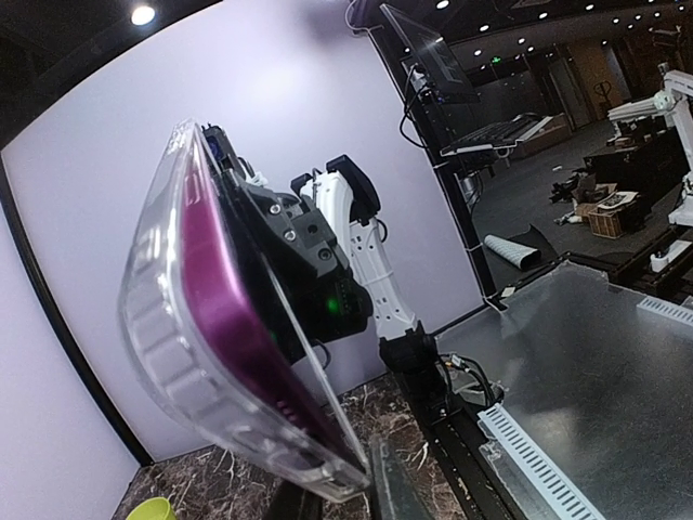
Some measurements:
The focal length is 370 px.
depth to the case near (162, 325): 43 mm.
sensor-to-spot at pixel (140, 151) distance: 734 mm.
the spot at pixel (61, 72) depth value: 1911 mm.
